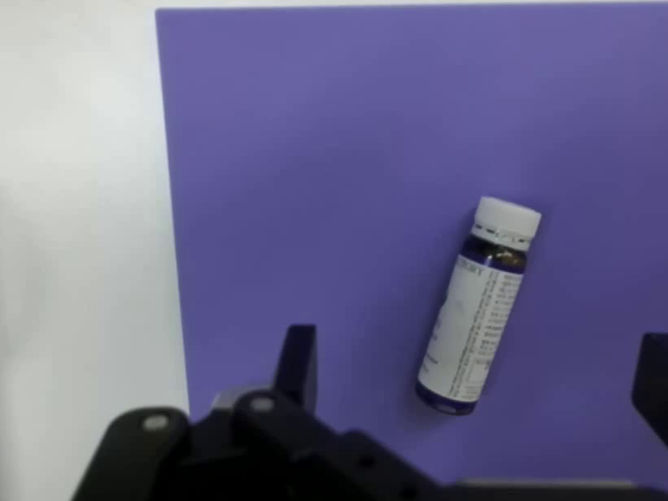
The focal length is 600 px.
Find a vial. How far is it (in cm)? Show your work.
Pixel: (492, 256)
Endpoints: (441, 411), (511, 202)
Apparent size = sqrt((511 - 441)**2 + (411 - 202)**2) = 220 px
Actual size ~ 8.1 cm
Depth = focal length * actual size / apparent size = 600 * 8.1 / 220 = 22.1 cm
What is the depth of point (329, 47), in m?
0.208
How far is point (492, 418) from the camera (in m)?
0.242
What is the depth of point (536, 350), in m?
0.235
